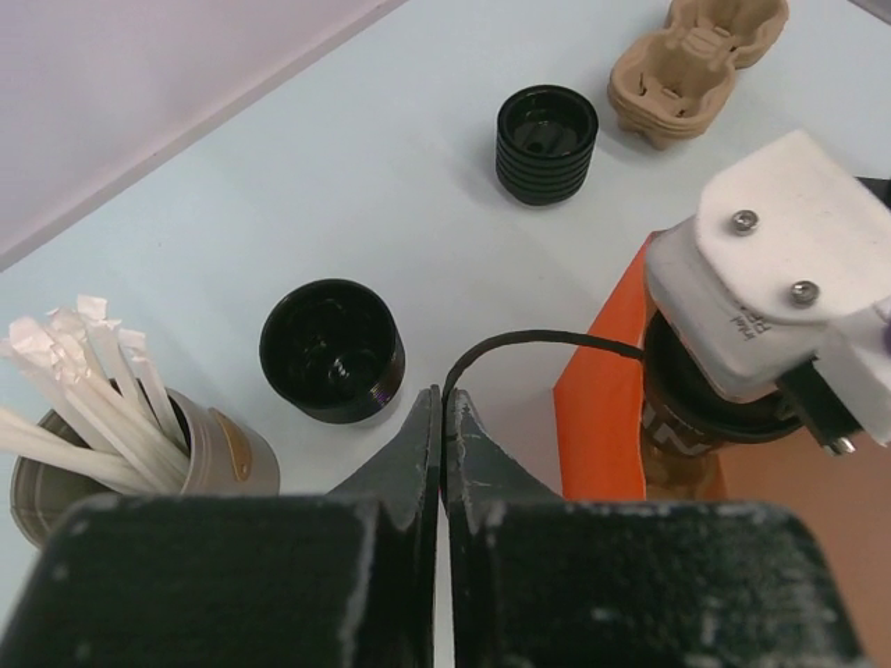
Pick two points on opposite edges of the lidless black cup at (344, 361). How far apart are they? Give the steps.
Physical size ≈ 10.0 cm
Edge pixels: (282, 299), (387, 404)
Size in the image = √((387 - 282)² + (404 - 299)²) = 148 px
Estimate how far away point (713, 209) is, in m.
0.124
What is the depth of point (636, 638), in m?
0.030
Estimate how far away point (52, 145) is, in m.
0.511
